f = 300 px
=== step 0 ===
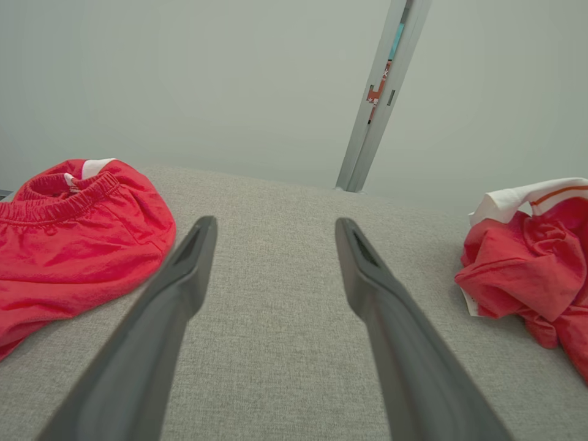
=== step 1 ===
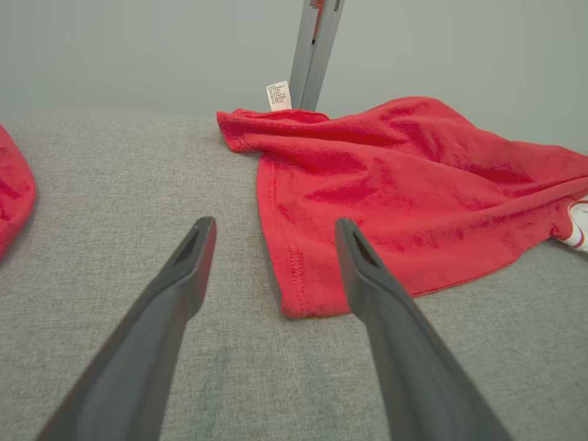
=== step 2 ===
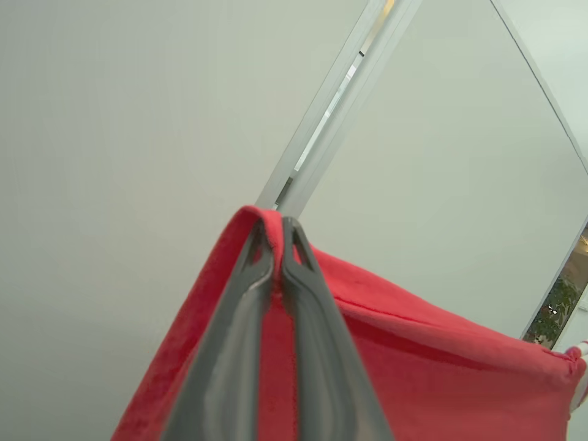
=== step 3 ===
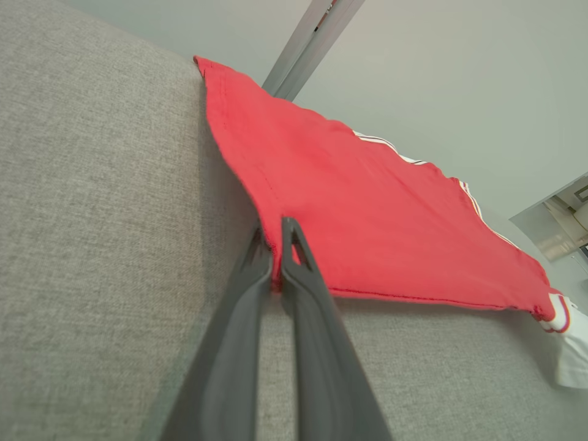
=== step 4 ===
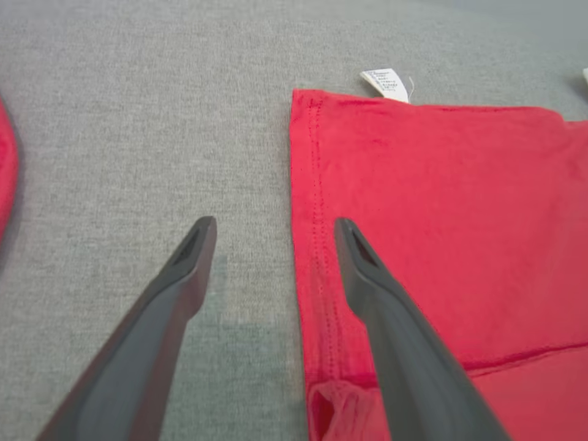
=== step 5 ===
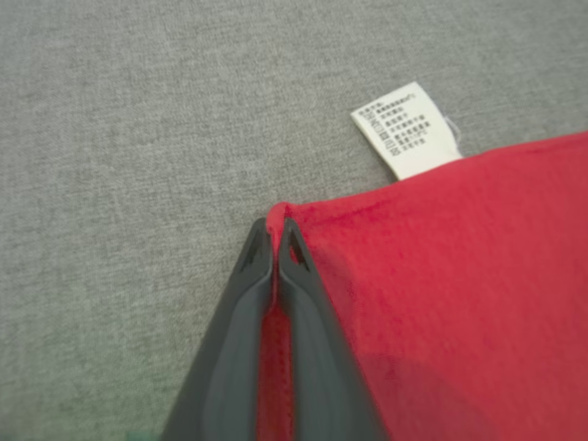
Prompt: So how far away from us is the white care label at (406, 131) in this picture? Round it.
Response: 0.10 metres

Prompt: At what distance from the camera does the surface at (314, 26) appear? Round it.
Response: 0.11 metres

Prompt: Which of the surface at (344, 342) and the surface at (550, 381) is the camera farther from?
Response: The surface at (550, 381)

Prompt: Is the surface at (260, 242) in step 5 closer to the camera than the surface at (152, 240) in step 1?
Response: Yes

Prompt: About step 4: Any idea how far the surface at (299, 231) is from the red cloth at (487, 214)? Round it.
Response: 0.11 metres

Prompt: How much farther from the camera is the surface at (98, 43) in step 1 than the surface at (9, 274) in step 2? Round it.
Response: 0.18 metres

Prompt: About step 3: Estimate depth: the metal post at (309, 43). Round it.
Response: 0.54 metres

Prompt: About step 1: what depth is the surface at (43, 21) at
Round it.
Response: 0.46 metres

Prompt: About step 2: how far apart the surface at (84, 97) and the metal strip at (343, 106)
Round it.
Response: 0.36 metres

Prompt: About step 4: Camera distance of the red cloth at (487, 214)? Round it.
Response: 0.18 metres

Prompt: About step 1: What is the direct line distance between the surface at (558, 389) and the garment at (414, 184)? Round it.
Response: 0.17 metres

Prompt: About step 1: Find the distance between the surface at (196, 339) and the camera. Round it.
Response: 0.16 metres

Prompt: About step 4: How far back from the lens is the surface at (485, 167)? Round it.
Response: 0.20 metres

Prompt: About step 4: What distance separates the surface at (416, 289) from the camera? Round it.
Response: 0.16 metres

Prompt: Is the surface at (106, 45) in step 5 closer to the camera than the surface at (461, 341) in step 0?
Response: Yes

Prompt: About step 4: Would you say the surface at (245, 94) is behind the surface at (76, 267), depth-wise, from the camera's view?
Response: Yes

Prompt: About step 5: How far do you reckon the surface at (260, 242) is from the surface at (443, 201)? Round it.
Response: 0.06 metres

